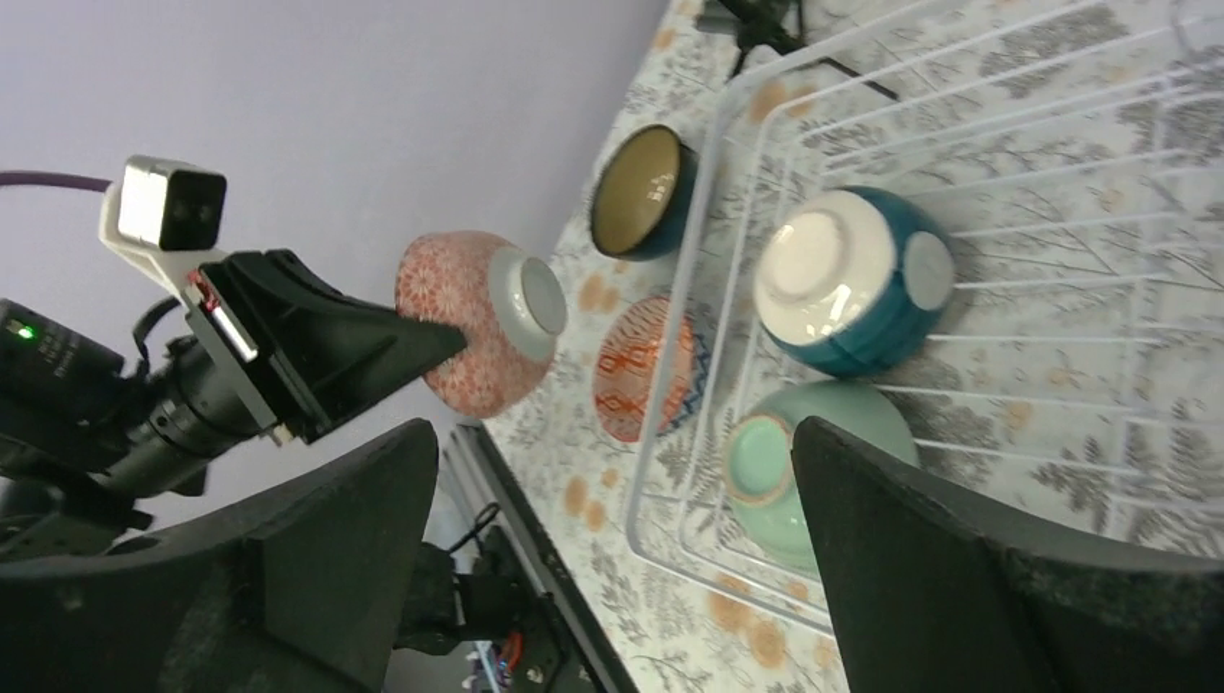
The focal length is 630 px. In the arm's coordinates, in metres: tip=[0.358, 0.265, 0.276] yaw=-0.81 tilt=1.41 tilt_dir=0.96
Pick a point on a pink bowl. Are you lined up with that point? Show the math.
Pink bowl: at (484, 318)
Going straight down, the gripper lands at: (1042, 538)
Gap right in the image ≈ -0.155 m
Gap up in the image ≈ 0.109 m
Image right, in the arm's axes = (cos(yaw), sin(yaw)) = (cos(-0.81), sin(-0.81)) = (0.689, -0.724)
Image up, in the arm's axes = (-sin(yaw), cos(yaw)) = (0.724, 0.689)
Move = gap right × image right + gap up × image up = -0.155 × (0.689, -0.724) + 0.109 × (0.724, 0.689) = (-0.028, 0.187) m
Goal = tip + move = (0.358, 0.265) + (-0.028, 0.187) = (0.330, 0.452) m
Distance to move = √((-0.028)² + 0.187²) = 0.189 m
Lined up (within 0.02 m)? 0.189 ≥ 0.02, so no
